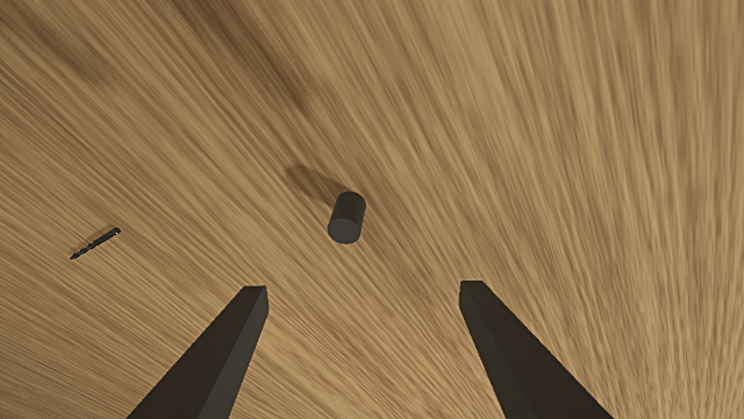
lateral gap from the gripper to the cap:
left: 0.8 centimetres
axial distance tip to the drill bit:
10.0 centimetres
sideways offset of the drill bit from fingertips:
left: 17.2 centimetres
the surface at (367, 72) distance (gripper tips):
8.8 centimetres
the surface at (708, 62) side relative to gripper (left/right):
right
